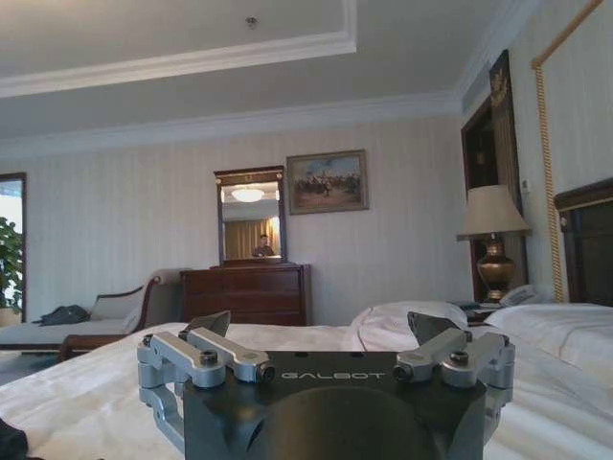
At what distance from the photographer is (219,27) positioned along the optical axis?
2574 millimetres

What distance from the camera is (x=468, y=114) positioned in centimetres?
330.6

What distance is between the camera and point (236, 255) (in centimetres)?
374.2

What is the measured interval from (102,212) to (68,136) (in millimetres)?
952

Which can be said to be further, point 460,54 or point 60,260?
point 60,260

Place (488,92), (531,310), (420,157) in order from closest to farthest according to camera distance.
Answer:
1. (531,310)
2. (488,92)
3. (420,157)

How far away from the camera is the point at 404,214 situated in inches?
139.56

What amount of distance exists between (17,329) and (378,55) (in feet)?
12.794

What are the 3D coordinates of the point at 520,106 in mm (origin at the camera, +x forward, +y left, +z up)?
(2256, -1337, 769)

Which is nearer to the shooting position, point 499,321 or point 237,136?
point 499,321

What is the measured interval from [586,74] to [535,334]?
1.178m

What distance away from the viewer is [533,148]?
2.114m

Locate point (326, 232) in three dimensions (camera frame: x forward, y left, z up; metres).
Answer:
(3.649, -0.244, 0.006)

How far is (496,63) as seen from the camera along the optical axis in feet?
8.238

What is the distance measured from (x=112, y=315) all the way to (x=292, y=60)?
2.994 meters

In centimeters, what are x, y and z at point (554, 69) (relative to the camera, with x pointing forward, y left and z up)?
(187.3, -128.1, 82.8)

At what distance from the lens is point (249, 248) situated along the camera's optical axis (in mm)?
3729

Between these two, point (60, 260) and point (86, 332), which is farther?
point (60, 260)

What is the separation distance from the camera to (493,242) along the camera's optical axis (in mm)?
2235

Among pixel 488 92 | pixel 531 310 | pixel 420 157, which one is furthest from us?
pixel 420 157

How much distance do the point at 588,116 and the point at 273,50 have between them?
2083 millimetres

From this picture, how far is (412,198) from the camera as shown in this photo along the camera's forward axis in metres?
3.542

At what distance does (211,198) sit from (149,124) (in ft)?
3.435
